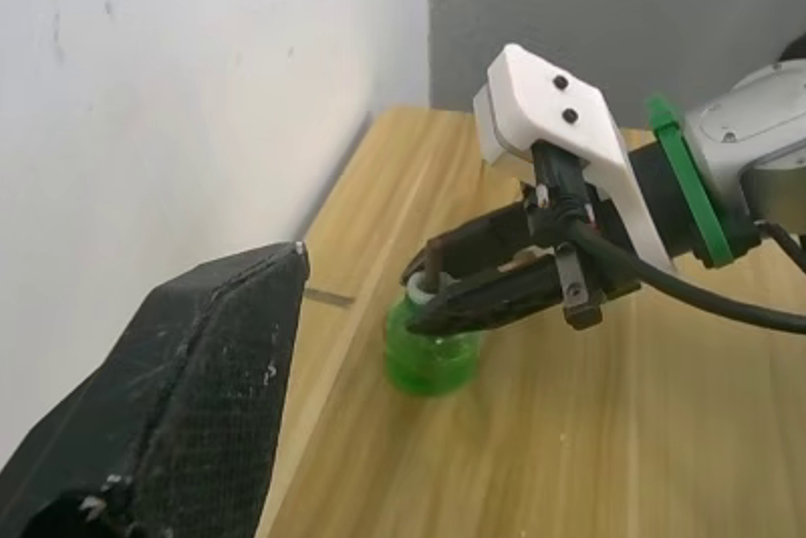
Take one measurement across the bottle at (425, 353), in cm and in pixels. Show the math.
True span ~ 4.3 cm
Edge pixels: (386, 333), (472, 378)
Apparent span = sqrt((472 - 386)**2 + (378 - 333)**2) = 97 px
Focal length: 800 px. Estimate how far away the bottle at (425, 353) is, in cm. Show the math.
Depth = focal length * true span / apparent span = 800 * 4.3 / 97 = 35.5 cm
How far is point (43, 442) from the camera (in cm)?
6.4
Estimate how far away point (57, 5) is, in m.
0.25
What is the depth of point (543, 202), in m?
0.26
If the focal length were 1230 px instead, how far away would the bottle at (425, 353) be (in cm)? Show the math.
Depth = focal length * true span / apparent span = 1230 * 4.3 / 97 = 54.5 cm
